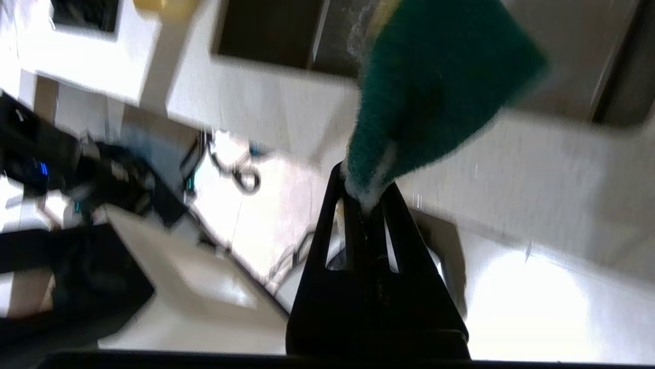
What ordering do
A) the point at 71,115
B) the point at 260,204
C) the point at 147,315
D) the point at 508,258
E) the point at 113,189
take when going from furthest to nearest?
the point at 71,115 > the point at 260,204 > the point at 508,258 > the point at 113,189 > the point at 147,315

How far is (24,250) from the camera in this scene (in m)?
0.230

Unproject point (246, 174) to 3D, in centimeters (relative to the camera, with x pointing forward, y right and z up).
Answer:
(143.6, -36.7, 4.2)

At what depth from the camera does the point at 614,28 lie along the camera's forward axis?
40.5 cm

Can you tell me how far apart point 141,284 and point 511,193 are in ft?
1.032

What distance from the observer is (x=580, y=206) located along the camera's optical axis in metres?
0.259

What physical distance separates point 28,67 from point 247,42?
0.718 m

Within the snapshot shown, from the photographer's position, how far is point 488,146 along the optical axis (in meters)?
0.292

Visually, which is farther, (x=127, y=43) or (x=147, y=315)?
(x=127, y=43)

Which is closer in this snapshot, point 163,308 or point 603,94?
point 163,308

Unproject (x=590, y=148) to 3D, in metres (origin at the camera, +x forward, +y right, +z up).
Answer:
(0.255, 0.201, 0.027)

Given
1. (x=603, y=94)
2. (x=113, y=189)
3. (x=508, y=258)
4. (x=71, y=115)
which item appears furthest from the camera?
(x=71, y=115)

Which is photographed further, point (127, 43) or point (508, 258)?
point (508, 258)

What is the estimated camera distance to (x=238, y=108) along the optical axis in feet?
1.484

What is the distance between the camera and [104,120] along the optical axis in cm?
199.9

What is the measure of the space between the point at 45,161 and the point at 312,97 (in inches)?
14.88

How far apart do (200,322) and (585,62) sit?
0.534m

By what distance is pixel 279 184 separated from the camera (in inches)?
52.75

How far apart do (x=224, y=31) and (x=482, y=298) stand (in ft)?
3.438

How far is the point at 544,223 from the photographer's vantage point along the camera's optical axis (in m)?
0.271

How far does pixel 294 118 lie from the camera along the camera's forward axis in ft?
1.310

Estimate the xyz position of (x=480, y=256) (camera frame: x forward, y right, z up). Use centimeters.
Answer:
(107.2, 48.5, -23.6)

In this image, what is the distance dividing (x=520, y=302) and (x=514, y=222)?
90.0 centimetres
